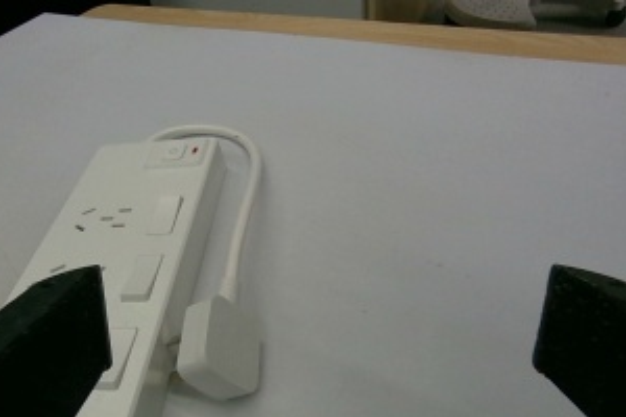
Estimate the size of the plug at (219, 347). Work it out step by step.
Actual size ≈ 4.2 cm
Endpoints: (219, 297), (219, 399)
Size in pixels = 399 − 297 = 102 px
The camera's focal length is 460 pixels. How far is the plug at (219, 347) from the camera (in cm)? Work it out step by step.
Depth = focal length × actual size / size in pixels = 460 × 4.2 / 102 = 18.9 cm
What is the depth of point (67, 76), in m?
0.470
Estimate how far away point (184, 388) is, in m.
0.202
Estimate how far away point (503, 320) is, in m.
0.202
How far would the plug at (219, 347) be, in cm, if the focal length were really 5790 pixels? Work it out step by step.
Depth = focal length × actual size / size in pixels = 5790 × 4.2 / 102 = 238.4 cm
